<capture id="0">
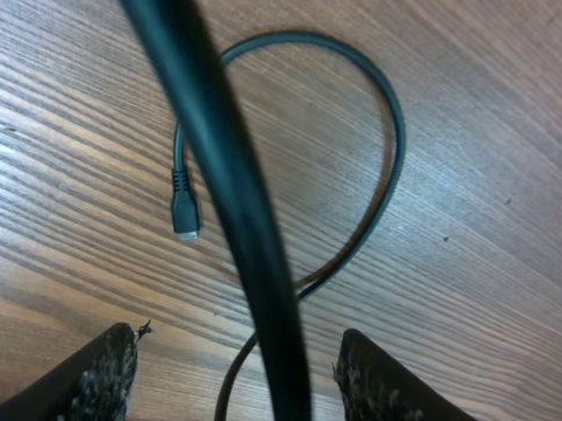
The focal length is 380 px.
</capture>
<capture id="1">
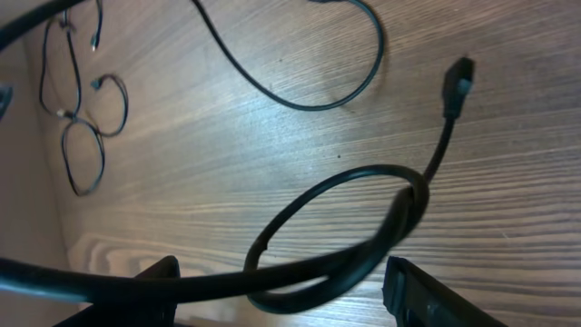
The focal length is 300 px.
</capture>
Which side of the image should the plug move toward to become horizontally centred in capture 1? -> Left
